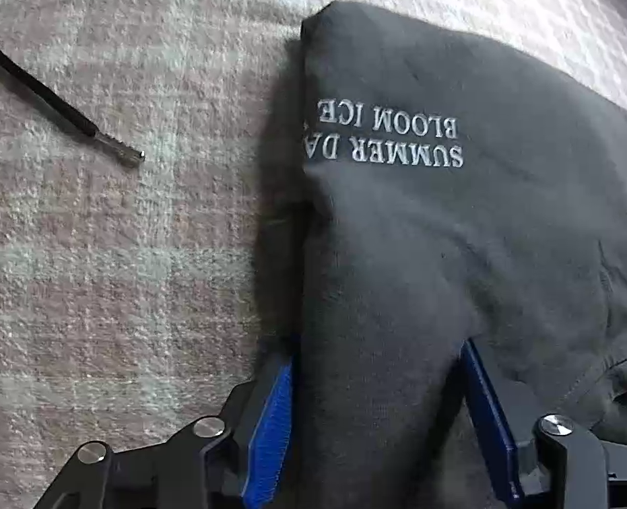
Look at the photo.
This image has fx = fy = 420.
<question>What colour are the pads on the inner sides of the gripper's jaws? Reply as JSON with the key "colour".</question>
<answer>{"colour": "blue"}</answer>
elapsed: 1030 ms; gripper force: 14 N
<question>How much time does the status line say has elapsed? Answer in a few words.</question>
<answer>1030 ms</answer>
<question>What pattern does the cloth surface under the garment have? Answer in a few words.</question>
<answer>A plaid check pattern</answer>
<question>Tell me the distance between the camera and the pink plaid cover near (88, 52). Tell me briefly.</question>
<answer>Roughly 12.1 centimetres.</answer>
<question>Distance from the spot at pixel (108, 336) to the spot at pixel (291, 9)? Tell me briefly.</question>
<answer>roughly 13.8 centimetres</answer>
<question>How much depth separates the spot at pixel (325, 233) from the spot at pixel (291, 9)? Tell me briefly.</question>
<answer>Just about 3.9 centimetres.</answer>
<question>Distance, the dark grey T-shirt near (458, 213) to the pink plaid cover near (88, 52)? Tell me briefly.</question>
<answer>My estimate is 14.4 centimetres.</answer>
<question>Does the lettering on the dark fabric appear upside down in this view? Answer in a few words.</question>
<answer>Yes, it's upside down</answer>
